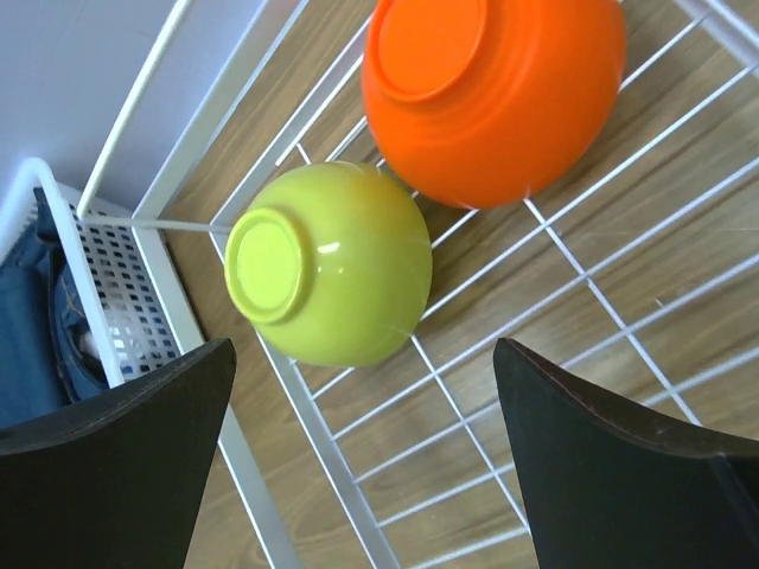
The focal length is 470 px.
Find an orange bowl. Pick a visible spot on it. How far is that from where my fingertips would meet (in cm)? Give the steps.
Where the fingertips would meet: pixel (362, 348), depth ≈ 14.9 cm
Orange bowl: pixel (489, 94), depth ≈ 16.0 cm
Forward = object depth - fingertip depth = 16.0 - 14.9 = 1.1 cm
Right of the fingertips ≈ 4.3 cm
Down from the fingertips ≈ -8.7 cm
Distance = √(forward² + right² + down²) = √(1.1² + 4.3² + (-8.7)²) = 9.8 cm
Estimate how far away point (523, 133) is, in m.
0.168
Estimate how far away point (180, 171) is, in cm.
25.2
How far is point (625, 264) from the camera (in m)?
0.217
